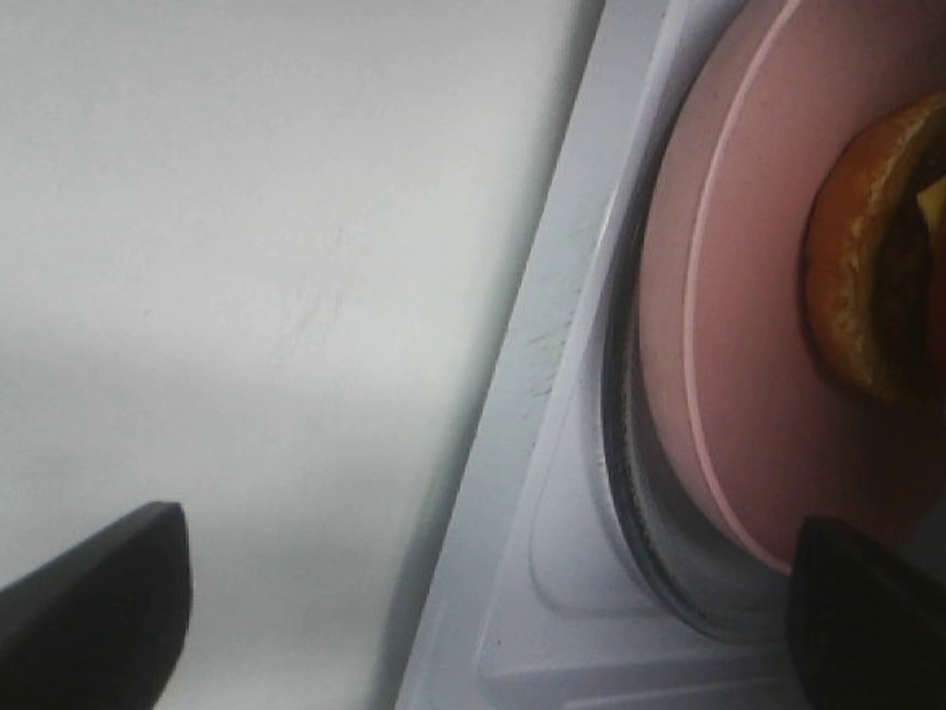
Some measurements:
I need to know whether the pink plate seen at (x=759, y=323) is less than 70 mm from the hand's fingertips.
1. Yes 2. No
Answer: 2
